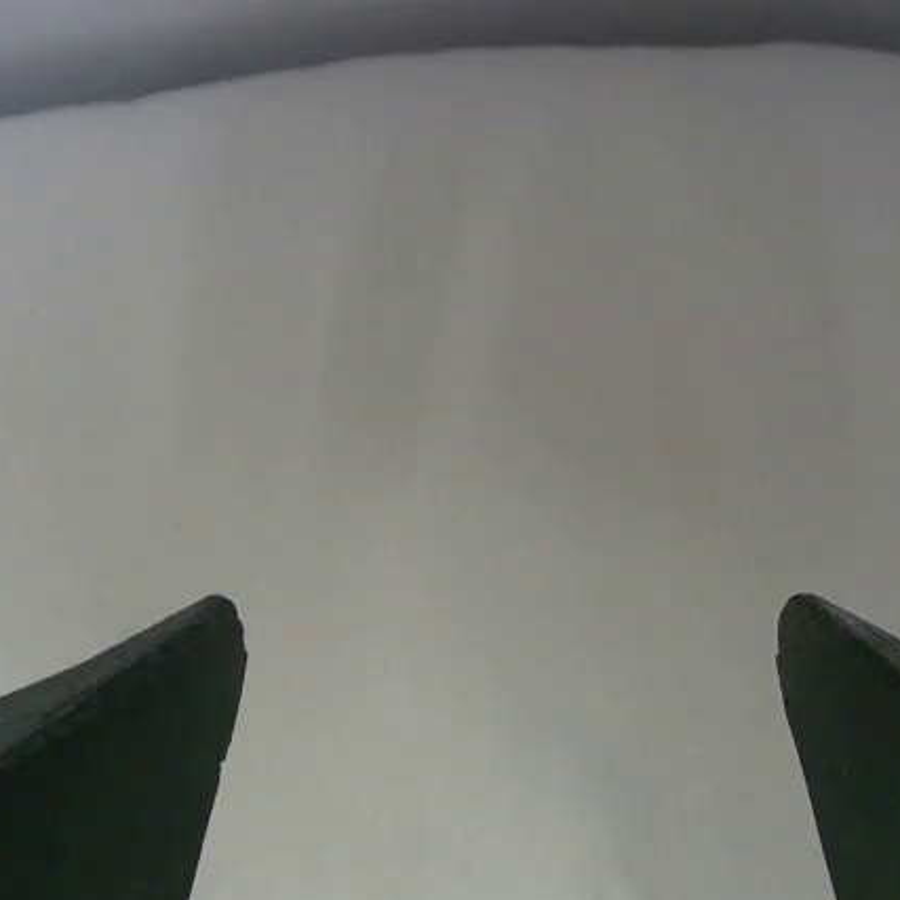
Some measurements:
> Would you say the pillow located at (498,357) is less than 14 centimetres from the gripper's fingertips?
nope
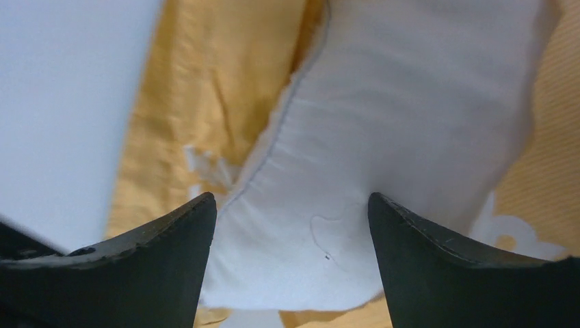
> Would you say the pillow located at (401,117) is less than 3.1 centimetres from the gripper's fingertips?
nope
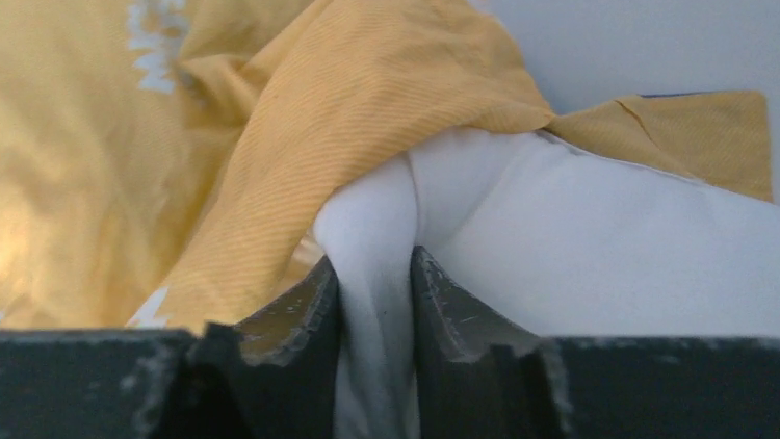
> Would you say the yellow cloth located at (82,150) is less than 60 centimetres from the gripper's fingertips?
yep
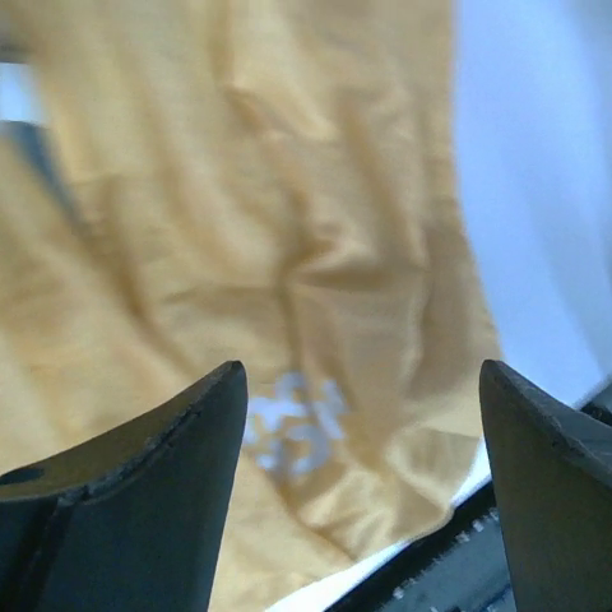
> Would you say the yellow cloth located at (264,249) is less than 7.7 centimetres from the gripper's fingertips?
nope
